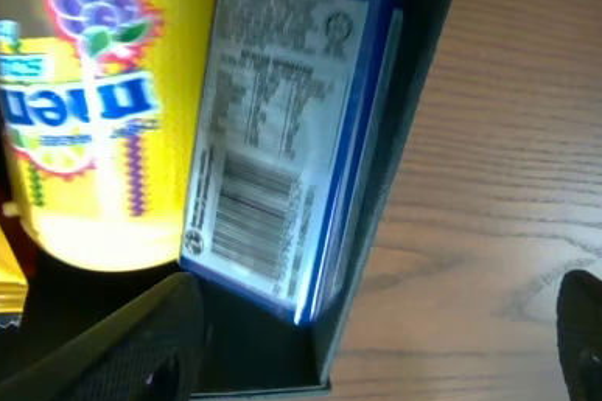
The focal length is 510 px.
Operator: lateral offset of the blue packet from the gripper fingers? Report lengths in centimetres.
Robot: Left: 1.5 cm
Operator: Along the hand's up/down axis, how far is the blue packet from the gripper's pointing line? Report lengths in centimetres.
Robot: Up: 1.9 cm
